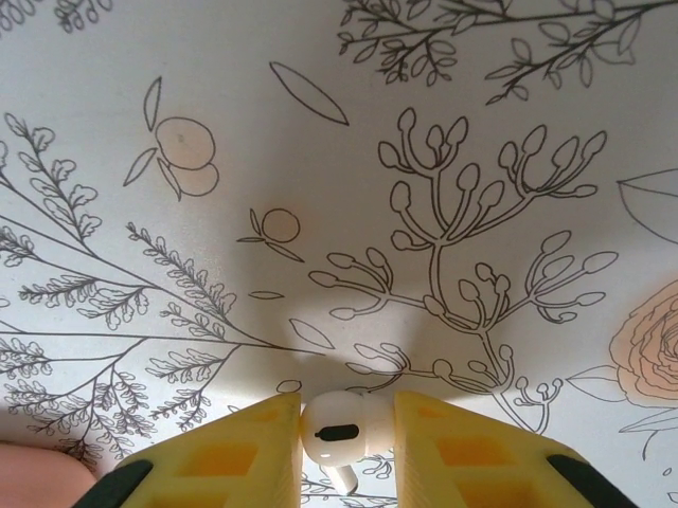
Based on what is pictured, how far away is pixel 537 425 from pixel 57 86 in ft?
0.389

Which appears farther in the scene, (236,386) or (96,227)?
(236,386)

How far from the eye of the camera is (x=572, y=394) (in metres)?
0.093

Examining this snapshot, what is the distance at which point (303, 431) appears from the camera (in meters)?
0.089

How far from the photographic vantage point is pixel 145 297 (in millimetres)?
83

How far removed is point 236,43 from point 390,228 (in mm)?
38

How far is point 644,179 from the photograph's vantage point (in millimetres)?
67

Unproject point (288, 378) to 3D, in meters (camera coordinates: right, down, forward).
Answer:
(-0.012, 0.028, 0.094)

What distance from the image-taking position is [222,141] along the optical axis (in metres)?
0.066

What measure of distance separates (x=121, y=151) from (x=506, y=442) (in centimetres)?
7.9

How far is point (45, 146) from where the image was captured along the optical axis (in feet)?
0.221

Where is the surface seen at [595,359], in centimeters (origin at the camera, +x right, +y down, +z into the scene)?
(5.4, 2.3, 8.8)

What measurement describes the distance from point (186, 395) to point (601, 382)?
95mm

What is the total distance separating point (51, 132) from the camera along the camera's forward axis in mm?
66

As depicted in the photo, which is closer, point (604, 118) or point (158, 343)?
point (604, 118)

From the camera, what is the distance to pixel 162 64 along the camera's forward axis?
60 millimetres

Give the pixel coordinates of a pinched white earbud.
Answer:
(337, 430)
